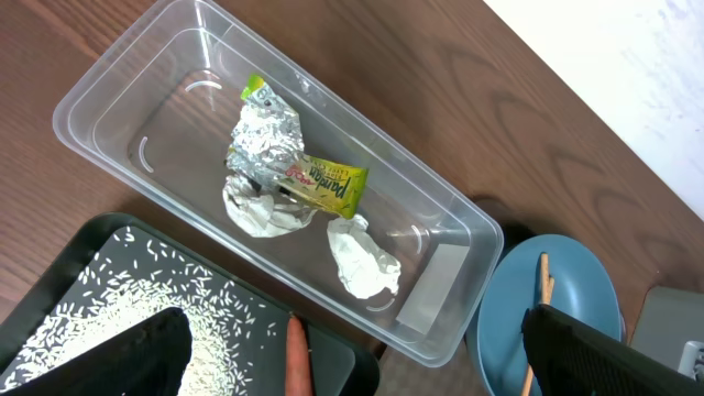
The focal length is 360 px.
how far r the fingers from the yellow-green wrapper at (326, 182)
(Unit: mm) 233 millimetres.
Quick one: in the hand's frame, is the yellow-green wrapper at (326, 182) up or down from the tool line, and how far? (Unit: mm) Down: 56 millimetres.
